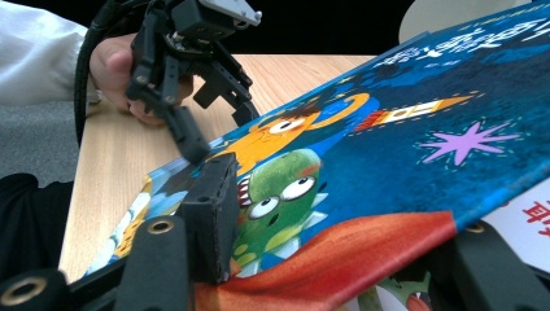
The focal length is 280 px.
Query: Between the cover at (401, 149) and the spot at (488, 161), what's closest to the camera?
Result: spot at (488, 161)
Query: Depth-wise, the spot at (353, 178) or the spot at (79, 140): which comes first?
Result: spot at (353, 178)
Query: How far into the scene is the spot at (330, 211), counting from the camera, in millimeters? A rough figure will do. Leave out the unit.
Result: 84
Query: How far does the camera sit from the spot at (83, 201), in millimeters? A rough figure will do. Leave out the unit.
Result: 224
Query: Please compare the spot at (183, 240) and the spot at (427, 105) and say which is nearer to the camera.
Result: spot at (183, 240)
